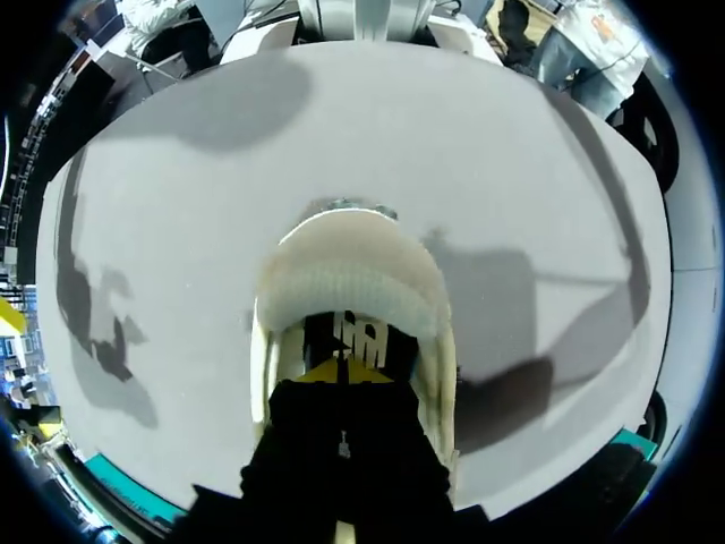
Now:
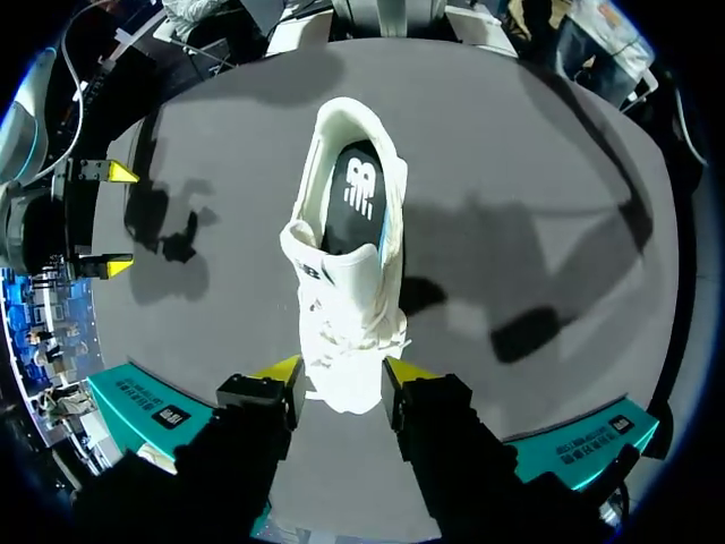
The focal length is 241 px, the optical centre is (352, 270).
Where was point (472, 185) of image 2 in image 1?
[512, 290]
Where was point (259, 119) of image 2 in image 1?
[181, 177]
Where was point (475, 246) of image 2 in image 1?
[507, 373]
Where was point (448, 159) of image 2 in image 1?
[482, 252]
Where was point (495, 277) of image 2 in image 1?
[523, 398]
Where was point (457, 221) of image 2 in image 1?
[489, 348]
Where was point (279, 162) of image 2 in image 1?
[211, 261]
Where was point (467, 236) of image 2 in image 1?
[499, 364]
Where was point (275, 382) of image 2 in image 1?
on the gripper
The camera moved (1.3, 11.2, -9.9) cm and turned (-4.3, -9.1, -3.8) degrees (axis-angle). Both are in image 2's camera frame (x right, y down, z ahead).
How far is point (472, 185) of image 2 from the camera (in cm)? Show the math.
Match in image 1: (512, 290)
Lens distortion: too large to triangulate
Depth ≈ 23.9 cm
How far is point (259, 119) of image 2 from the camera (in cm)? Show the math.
Match in image 1: (181, 177)
Lens distortion: too large to triangulate
Depth ≈ 28.0 cm
